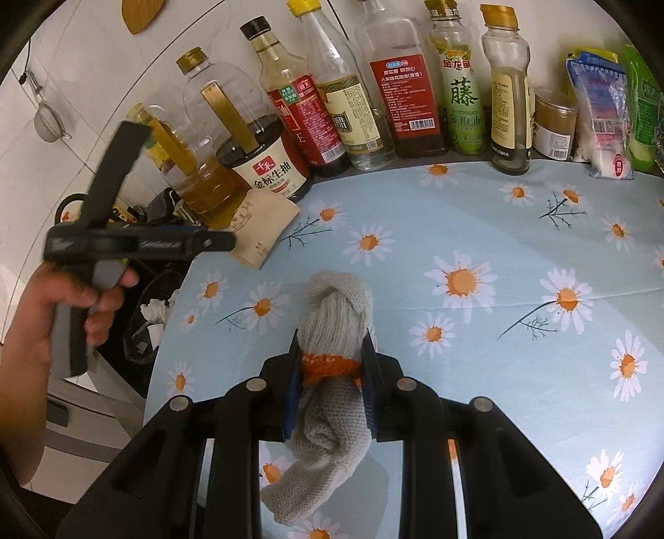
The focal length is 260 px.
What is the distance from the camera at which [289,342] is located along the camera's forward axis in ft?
0.78

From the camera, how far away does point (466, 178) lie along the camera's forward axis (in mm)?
248

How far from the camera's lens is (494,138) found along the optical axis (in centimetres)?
20.7

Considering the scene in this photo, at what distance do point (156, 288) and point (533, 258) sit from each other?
29.08 inches

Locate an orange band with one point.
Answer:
(330, 365)

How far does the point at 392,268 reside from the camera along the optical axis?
0.23 meters

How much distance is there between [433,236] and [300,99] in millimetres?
213

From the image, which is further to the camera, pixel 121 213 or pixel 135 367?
pixel 121 213

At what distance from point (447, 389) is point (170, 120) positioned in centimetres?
42.1

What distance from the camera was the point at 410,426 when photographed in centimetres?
5.9

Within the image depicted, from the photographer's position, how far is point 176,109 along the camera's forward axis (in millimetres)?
239

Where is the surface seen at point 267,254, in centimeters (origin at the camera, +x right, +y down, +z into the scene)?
(-7.2, -2.4, 28.9)

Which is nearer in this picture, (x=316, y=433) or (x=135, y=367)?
(x=316, y=433)

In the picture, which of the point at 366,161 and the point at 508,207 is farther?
the point at 366,161

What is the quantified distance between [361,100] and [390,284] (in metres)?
0.20

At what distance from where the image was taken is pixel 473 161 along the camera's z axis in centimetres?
25.6

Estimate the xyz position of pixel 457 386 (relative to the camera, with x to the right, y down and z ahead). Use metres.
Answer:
(0.095, 0.083, 0.158)

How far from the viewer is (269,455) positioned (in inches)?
7.16
